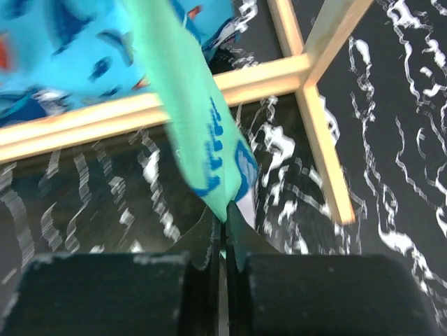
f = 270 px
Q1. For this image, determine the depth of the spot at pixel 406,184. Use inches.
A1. 10.0 in

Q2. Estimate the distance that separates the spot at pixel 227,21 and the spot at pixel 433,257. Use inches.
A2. 10.8 in

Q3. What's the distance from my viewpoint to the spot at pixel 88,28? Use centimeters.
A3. 17.7 cm

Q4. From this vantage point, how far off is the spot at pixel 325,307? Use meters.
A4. 0.030 m

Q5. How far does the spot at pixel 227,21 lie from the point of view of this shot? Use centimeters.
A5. 21.9 cm

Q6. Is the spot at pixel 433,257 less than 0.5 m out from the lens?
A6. yes

